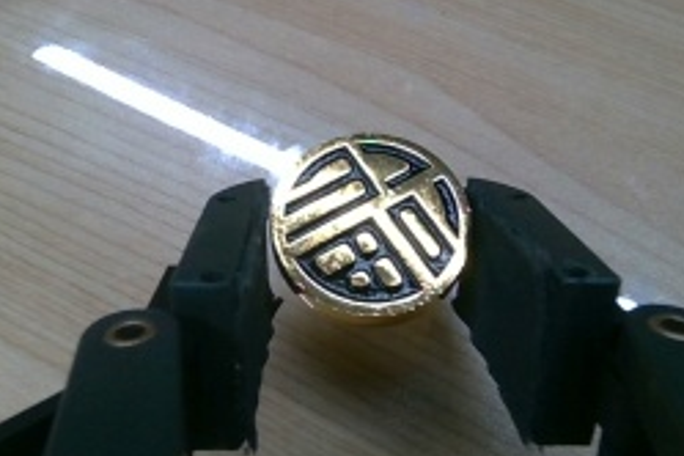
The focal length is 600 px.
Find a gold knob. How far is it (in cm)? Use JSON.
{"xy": [369, 210], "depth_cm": 9.0}
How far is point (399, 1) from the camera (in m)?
0.156
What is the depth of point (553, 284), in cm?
6.9
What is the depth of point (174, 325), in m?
0.067
